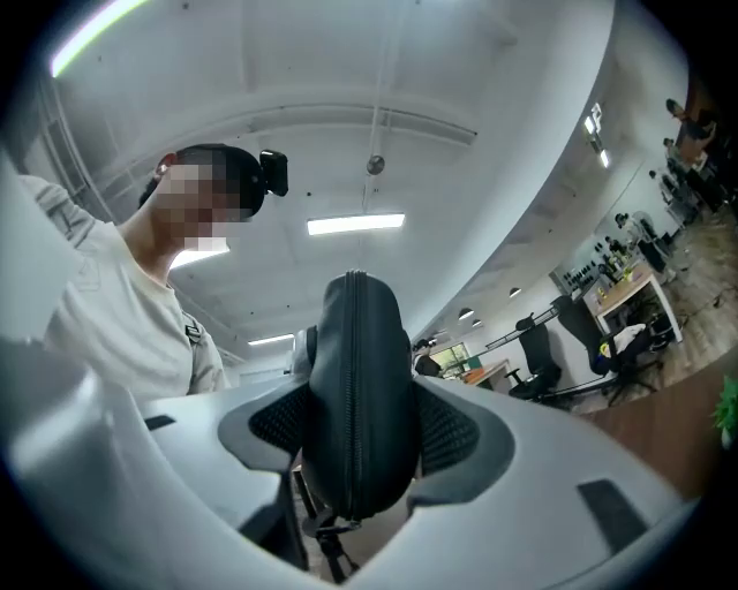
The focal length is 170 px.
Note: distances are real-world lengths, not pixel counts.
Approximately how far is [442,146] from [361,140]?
1221 millimetres

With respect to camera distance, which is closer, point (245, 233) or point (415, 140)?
point (415, 140)

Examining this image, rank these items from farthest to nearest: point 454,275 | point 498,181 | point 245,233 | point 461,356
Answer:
1. point 461,356
2. point 454,275
3. point 245,233
4. point 498,181

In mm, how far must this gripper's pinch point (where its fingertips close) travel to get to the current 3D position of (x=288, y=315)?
5274

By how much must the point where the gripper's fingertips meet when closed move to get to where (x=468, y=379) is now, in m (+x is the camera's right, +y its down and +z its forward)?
(1.373, 1.143, 1.861)

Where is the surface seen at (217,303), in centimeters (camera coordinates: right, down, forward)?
(-363.1, 33.4, 348.2)

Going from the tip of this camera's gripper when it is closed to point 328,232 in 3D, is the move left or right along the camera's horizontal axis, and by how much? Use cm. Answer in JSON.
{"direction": "left", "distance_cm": 43.6}

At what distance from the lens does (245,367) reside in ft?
15.892

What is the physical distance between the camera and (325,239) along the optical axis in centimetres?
306.0

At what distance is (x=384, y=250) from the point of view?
3.733 metres

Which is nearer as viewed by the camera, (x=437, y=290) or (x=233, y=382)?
(x=437, y=290)

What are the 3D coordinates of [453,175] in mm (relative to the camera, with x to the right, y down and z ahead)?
(1443, -1884, 2381)

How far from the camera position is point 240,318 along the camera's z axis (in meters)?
4.283

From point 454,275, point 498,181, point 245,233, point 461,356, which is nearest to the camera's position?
point 498,181

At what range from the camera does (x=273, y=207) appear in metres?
2.261

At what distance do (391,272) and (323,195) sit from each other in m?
2.687

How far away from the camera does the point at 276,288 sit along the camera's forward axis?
378.1 centimetres

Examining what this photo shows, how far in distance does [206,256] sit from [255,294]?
7.060ft

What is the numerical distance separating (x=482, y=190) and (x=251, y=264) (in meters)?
4.101

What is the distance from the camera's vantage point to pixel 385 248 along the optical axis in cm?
368.7

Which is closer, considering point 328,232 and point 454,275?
point 328,232

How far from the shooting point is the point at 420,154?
6.835ft

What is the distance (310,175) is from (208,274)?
9.237 feet

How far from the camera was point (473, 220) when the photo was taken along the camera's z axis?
2.328 metres

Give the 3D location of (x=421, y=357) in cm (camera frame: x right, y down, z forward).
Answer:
(74.4, 91.2, 218.9)

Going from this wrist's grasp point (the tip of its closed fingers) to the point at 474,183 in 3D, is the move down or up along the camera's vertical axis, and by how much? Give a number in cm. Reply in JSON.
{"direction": "up", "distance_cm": 162.7}

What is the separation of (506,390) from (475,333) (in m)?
5.639
